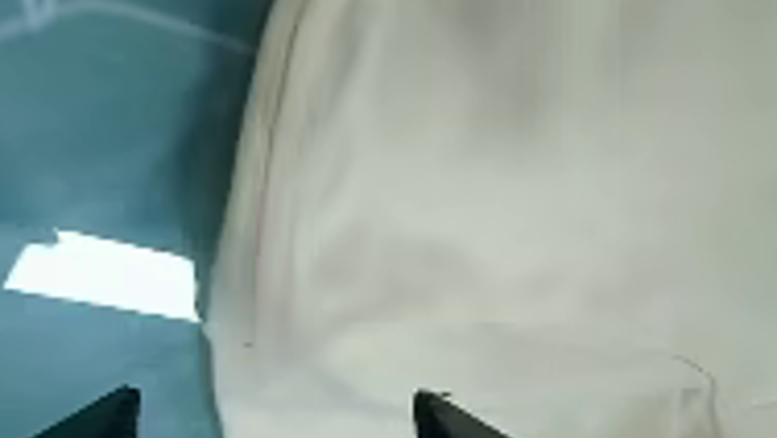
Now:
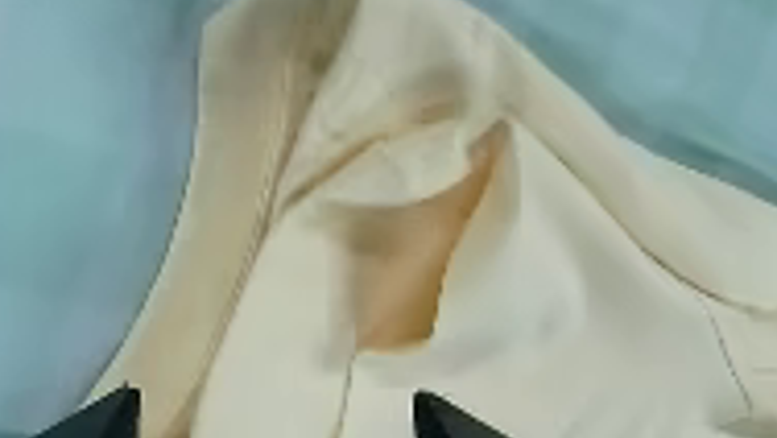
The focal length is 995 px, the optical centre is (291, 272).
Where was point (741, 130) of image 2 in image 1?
out of view
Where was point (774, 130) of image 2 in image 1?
out of view
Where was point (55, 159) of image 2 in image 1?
out of view
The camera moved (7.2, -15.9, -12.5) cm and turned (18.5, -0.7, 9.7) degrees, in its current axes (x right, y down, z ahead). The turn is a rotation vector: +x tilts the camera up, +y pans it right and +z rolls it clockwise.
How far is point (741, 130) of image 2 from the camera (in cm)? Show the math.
Same point in image 1: out of view, so can't triangulate
Depth ~ 36.9 cm
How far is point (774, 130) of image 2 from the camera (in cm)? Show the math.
Same point in image 1: out of view, so can't triangulate
Depth ~ 37.9 cm
